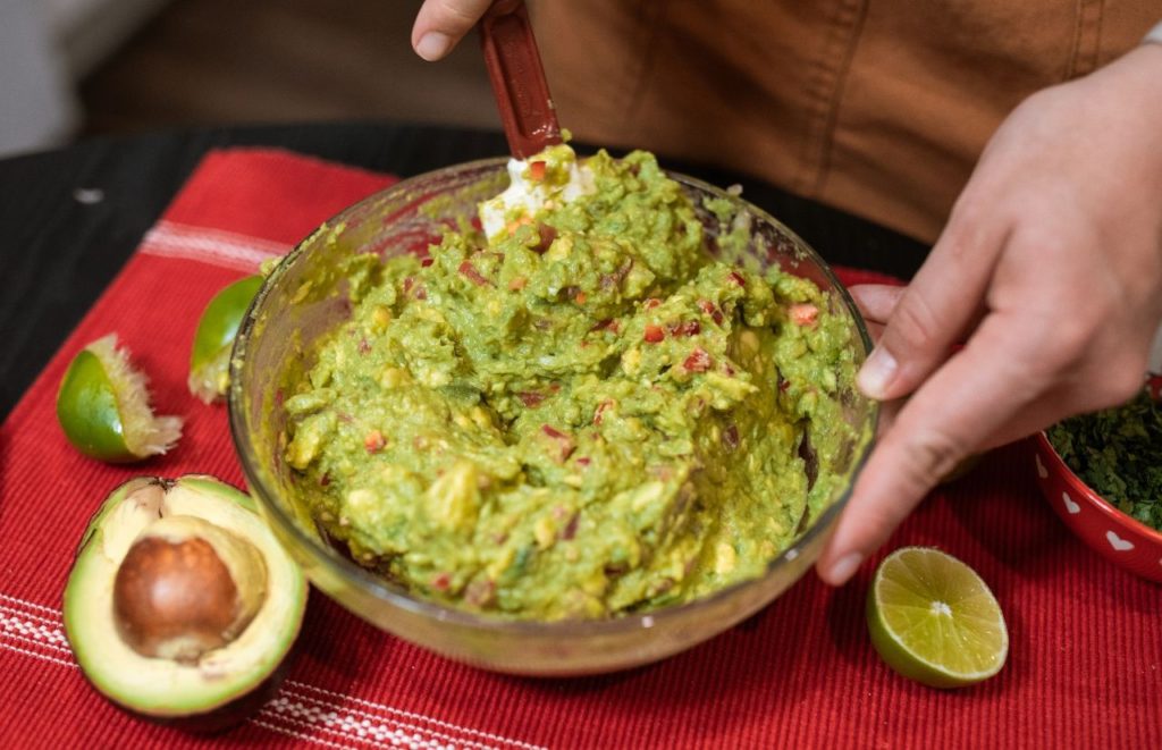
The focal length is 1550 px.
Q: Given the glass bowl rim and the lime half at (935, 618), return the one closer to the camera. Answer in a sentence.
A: Of the glass bowl rim and the lime half at (935, 618), nearest the camera position is the glass bowl rim.
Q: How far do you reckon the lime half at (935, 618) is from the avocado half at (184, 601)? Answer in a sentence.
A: The lime half at (935, 618) and the avocado half at (184, 601) sit about 25.9 cm from each other.
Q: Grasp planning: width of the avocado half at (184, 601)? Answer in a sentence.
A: The real width of the avocado half at (184, 601) is roughly 7.9 cm.
